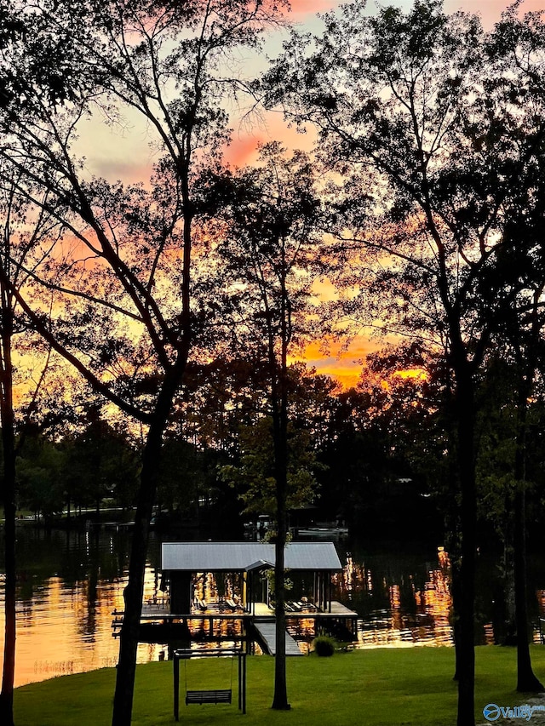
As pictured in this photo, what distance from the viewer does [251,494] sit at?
2178 centimetres

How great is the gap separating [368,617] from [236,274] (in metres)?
29.1

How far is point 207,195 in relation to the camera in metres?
16.7

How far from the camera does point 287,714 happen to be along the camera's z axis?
62.5 ft

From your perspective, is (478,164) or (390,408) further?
(390,408)

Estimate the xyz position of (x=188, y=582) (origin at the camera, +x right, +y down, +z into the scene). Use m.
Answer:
(-4.39, 11.50, 41.41)

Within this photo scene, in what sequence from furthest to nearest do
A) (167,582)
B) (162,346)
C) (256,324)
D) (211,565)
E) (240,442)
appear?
(167,582) > (211,565) > (240,442) > (256,324) > (162,346)

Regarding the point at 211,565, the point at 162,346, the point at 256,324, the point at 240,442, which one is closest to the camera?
the point at 162,346

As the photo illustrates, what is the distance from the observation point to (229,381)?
18.5 m

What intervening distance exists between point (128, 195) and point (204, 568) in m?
28.9

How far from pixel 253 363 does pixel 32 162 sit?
671 centimetres

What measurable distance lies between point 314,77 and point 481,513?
14.4 metres

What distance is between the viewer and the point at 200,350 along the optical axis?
16.7 metres

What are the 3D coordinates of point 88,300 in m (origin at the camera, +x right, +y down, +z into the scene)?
(-3.89, -1.33, 16.75)

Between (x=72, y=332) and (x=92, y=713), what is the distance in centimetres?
1036

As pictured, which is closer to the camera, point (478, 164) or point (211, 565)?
point (478, 164)

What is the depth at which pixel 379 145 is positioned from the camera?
17375mm

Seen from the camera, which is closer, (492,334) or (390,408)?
(492,334)

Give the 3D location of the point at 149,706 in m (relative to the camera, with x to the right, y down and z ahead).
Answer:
(-3.27, 9.15, 21.05)

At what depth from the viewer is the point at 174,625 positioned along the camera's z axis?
38.8 meters

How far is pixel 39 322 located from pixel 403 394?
9207 mm

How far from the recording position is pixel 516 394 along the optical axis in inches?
737

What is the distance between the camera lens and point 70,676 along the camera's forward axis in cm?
2675
